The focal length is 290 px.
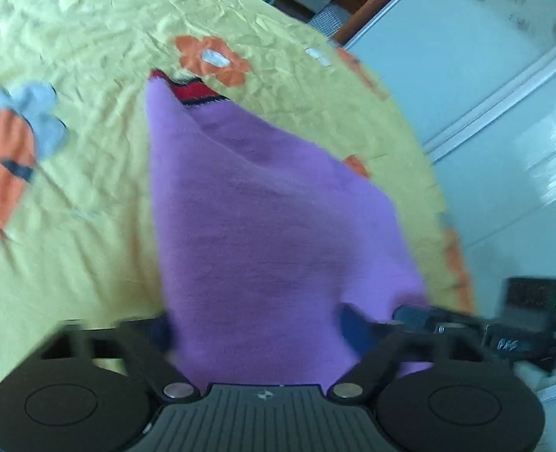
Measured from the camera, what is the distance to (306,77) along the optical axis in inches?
14.56

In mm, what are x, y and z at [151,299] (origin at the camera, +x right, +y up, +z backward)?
(-65, -38, -135)

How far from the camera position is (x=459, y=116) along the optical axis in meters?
0.723

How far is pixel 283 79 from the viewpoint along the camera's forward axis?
0.327 m

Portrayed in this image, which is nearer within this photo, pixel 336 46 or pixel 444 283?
pixel 444 283

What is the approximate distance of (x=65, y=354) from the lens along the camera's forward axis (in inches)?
2.54

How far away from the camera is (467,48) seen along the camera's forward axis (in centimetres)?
68.3

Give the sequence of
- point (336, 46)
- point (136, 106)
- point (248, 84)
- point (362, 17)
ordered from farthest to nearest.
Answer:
point (362, 17) → point (336, 46) → point (248, 84) → point (136, 106)

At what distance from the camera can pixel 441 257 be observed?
0.357m

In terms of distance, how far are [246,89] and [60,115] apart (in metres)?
0.183

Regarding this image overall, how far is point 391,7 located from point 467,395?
1485mm

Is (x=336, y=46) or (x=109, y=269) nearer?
(x=109, y=269)

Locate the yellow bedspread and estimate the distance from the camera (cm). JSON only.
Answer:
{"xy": [87, 220], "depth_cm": 13.1}

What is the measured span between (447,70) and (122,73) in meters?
1.003

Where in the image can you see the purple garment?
(263, 227)

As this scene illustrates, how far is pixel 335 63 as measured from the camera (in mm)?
491

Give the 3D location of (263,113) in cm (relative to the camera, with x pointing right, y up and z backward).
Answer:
(-1.3, 11.0, -26.7)

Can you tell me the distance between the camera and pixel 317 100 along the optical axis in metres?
0.349

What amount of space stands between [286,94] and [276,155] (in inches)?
5.57
